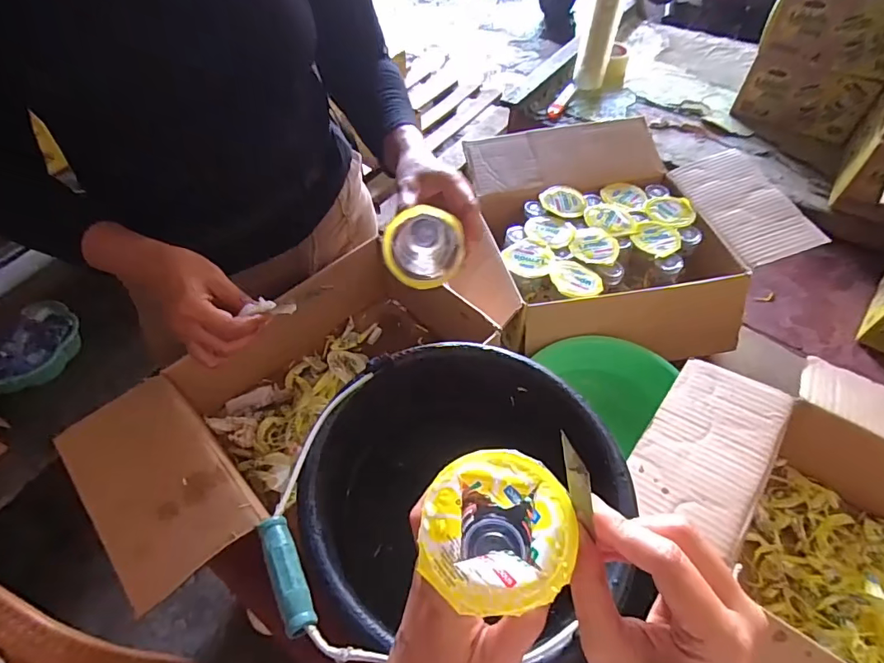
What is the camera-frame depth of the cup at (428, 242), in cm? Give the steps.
Edges: (423, 204), (423, 290)
Real span across the line of sight: about 9.0 cm
Span in pixels = 290 - 204 = 86 px
Focal length: about 480 px
Distance from the camera = focal length * real span / span in pixels = 480 * 9.0 / 86 = 50.2 cm
